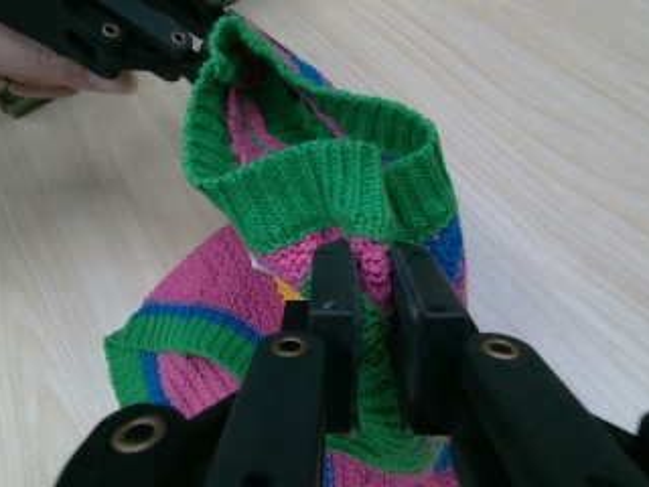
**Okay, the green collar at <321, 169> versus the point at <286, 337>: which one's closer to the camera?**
The point at <286, 337> is closer to the camera.

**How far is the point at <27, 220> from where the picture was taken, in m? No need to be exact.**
Roughly 0.27 m.

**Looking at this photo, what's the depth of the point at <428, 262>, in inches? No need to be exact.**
Approximately 4 in.

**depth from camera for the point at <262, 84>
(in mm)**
I'd estimate 160 mm.

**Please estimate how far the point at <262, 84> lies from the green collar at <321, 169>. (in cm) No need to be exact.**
~7 cm

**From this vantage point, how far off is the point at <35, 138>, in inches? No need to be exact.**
12 in from the camera.

